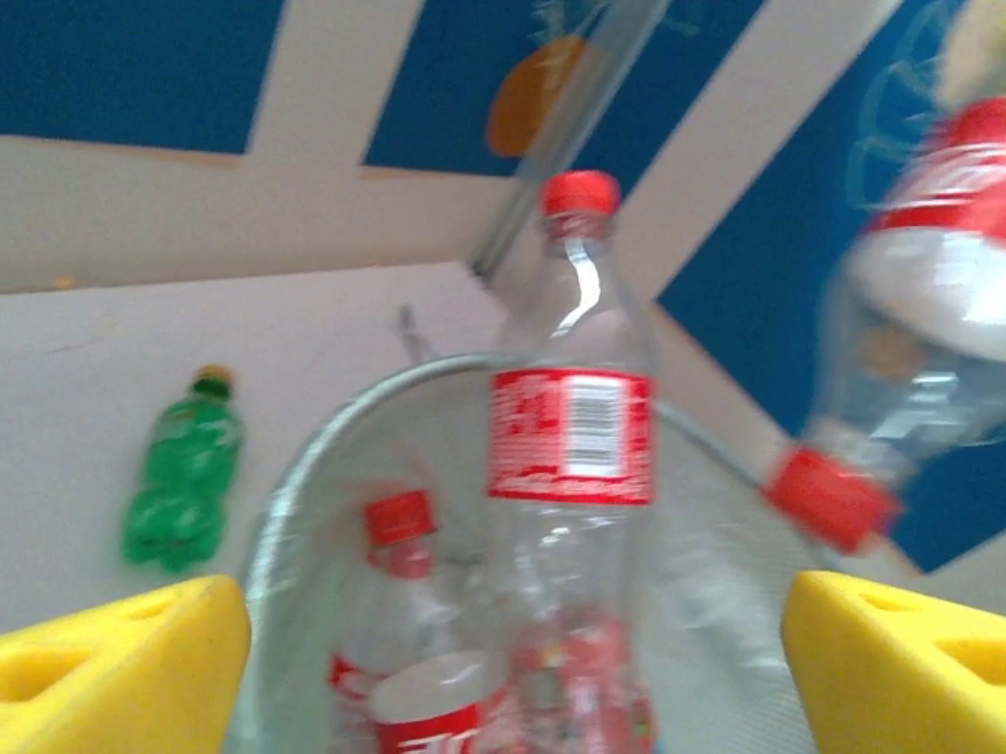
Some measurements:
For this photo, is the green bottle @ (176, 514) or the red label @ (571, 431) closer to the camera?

The red label.

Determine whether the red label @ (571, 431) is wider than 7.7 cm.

No.

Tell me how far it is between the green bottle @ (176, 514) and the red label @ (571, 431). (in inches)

11.4 in.

